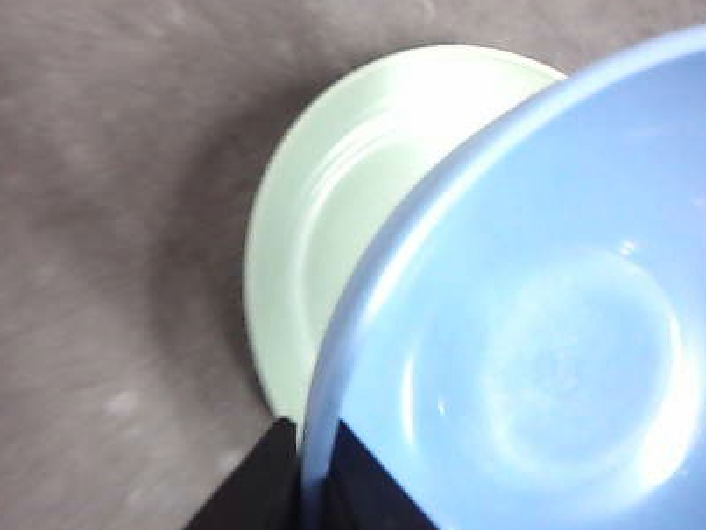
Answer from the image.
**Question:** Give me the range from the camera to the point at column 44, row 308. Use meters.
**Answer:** ~0.265 m

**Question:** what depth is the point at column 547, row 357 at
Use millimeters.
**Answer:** ~165 mm

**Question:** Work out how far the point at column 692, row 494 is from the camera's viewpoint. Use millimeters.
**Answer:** ~168 mm

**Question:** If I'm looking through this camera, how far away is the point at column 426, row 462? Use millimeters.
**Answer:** ~158 mm

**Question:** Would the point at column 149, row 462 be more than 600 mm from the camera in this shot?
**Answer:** no

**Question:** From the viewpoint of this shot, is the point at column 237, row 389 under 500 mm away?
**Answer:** yes

